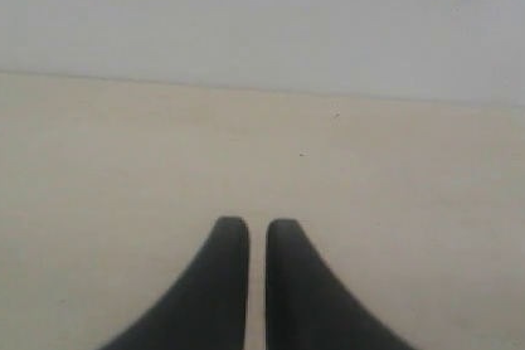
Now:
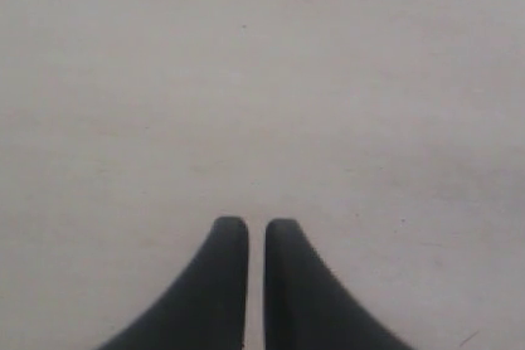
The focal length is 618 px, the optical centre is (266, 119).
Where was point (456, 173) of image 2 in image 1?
out of view
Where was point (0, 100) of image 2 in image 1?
[74, 238]
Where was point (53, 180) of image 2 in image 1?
[122, 321]
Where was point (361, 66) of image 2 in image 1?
[420, 193]
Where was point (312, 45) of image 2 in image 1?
[369, 173]
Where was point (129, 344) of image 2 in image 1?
on the gripper
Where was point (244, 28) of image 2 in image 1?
[302, 157]
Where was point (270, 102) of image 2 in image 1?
[329, 234]
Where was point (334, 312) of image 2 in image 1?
on the gripper
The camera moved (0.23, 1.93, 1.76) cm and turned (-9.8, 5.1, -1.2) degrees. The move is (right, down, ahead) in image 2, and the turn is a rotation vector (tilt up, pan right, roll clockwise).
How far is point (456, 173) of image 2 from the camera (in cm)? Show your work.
Match in image 1: out of view, so can't triangulate
Depth ≈ 41.6 cm
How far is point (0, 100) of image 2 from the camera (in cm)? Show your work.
Match in image 1: (74, 238)
Lens distortion: small
With the camera's turn undone = (74, 238) rotated by (9.8, -5.1, 1.2) degrees = (14, 128)
Disparity in y = 128 − 100 = 28 px
Pixels from centre = 128 − 119 = 9 px
Depth = (focal length × move down − pixels from centre × move ahead) / disparity = (618 × 1.93 − 9 × 1.76) / 28 = (1192.74 − 15.84) / 28 = 1176.9 / 28 = 42.0 cm
